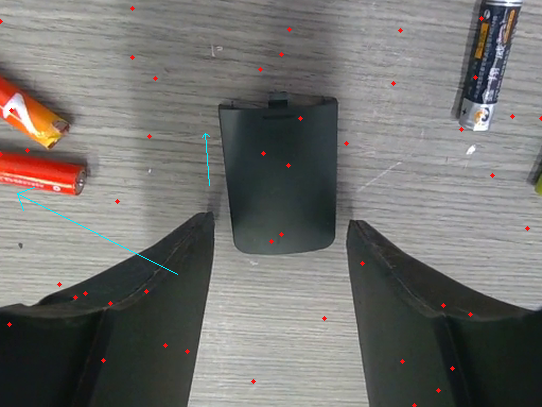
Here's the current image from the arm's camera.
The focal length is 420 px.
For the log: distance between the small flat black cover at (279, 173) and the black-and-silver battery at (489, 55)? The distance from the small flat black cover at (279, 173) to the black-and-silver battery at (489, 55) is 7.4 cm.
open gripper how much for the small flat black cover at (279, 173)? The width of the small flat black cover at (279, 173) is 3.8 cm.
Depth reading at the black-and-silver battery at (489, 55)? The black-and-silver battery at (489, 55) is at a depth of 12.3 cm.
